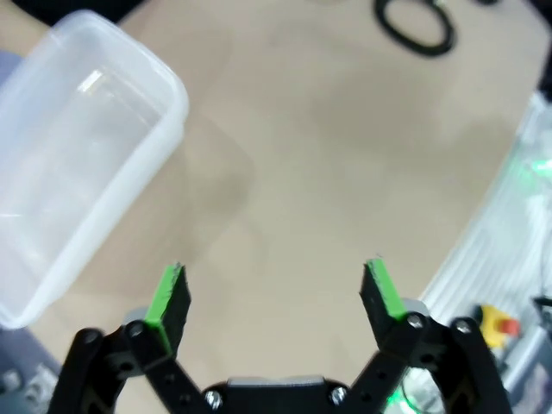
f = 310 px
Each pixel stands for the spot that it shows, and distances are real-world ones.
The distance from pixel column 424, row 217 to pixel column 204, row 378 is 36.6 cm.
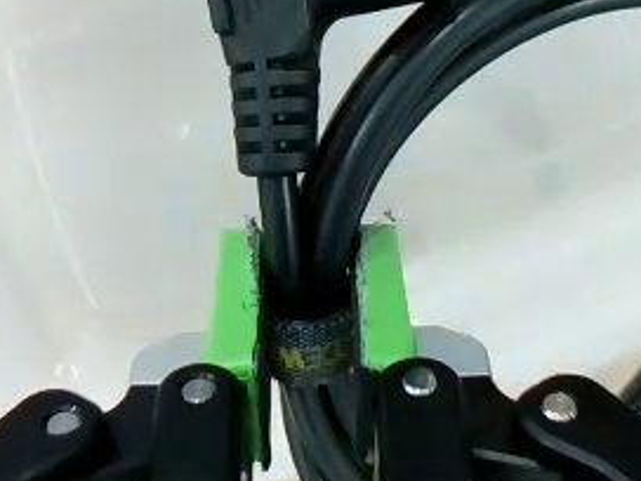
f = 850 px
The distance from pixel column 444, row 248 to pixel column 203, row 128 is 10.7 cm.
